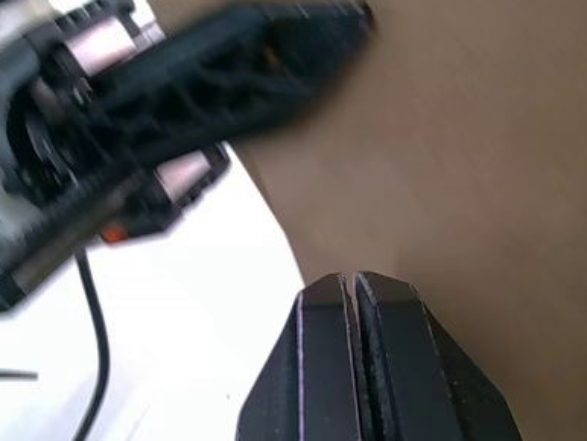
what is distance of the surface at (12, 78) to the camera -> 13.9 cm
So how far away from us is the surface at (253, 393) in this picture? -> 6.9 cm
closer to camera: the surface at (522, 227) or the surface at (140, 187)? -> the surface at (522, 227)
